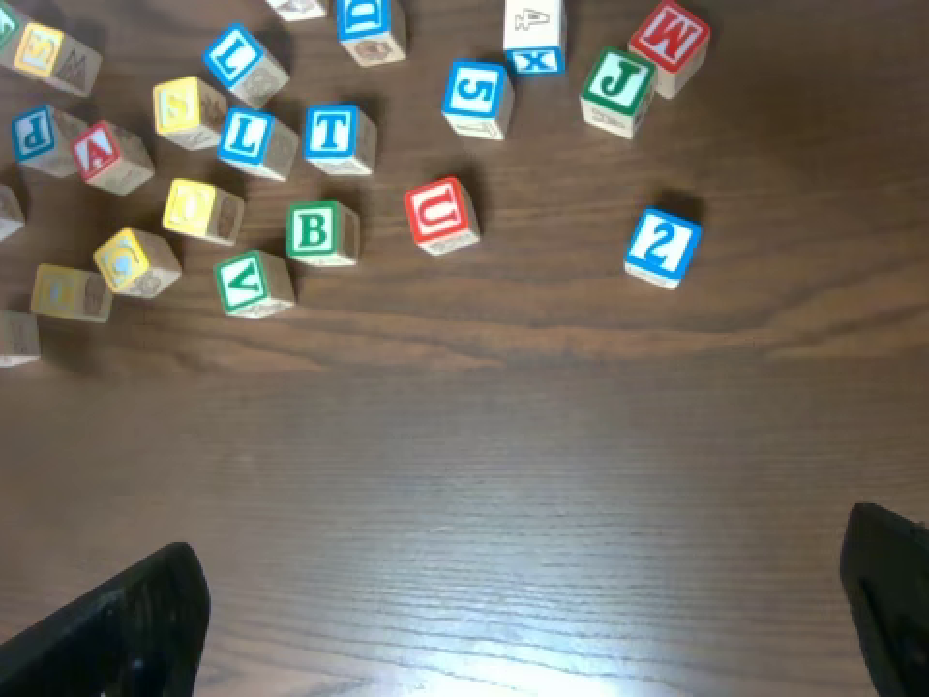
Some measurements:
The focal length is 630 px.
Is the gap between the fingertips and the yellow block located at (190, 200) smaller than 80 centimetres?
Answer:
Yes
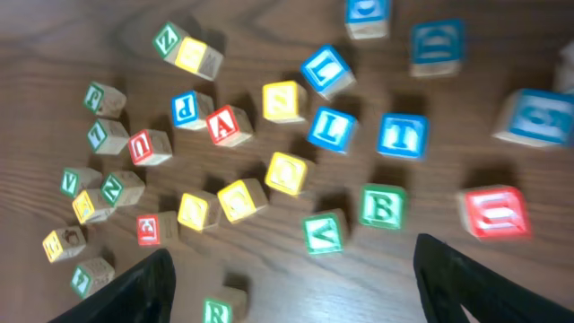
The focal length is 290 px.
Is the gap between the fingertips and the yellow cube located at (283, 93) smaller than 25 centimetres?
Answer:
Yes
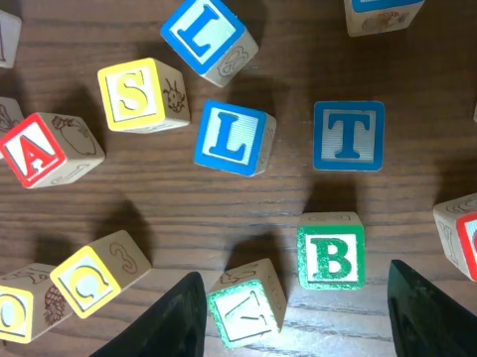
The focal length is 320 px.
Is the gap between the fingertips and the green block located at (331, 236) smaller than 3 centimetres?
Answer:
No
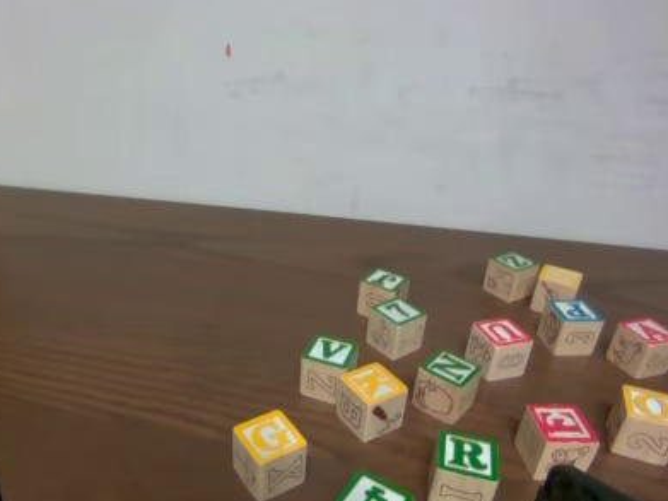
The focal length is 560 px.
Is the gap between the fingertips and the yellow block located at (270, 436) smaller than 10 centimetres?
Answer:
No
